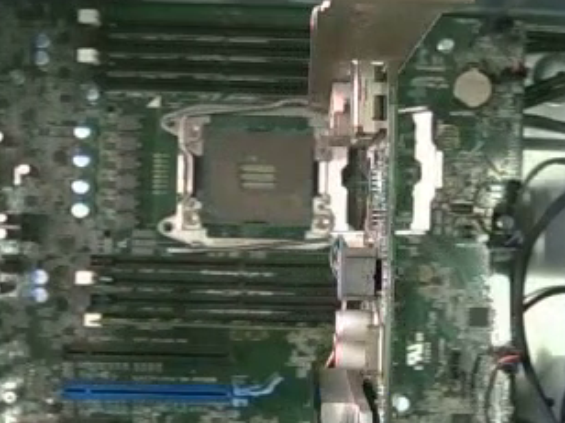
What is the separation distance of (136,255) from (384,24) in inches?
10.89

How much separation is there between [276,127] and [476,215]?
4.62 inches

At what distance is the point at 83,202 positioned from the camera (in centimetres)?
38.9

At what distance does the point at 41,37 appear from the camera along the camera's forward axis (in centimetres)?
39.0

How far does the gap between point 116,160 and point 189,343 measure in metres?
0.105

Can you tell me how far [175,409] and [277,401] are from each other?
5.5 cm

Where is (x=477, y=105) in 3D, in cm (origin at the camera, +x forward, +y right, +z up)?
(38.8, 10.5, 5.6)

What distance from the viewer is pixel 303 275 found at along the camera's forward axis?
0.386 m

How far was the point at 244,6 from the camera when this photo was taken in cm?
39.6

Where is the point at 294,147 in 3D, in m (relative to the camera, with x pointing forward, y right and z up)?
(0.390, 0.007, 0.034)

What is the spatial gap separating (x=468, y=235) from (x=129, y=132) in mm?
189

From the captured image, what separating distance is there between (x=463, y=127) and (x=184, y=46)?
15.5 cm

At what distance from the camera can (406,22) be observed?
0.131 meters

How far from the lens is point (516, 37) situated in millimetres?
395

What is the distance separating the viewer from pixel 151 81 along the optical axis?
15.51 inches

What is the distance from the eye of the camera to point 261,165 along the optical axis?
0.390 metres

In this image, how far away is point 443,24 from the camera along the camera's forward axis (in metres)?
0.395

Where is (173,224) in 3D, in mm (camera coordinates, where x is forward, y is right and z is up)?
(389, -58, -7)
